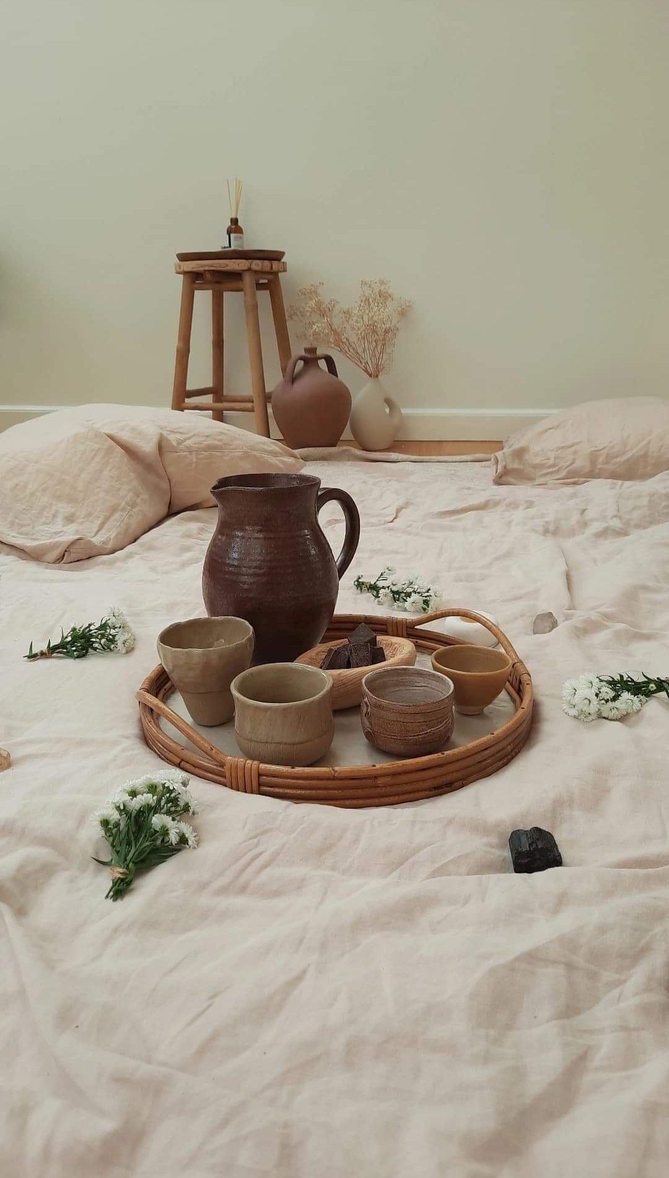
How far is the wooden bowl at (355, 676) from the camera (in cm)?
92.8
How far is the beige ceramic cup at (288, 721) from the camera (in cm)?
79.1
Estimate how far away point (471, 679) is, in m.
0.920
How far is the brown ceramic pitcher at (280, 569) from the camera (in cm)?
97.4
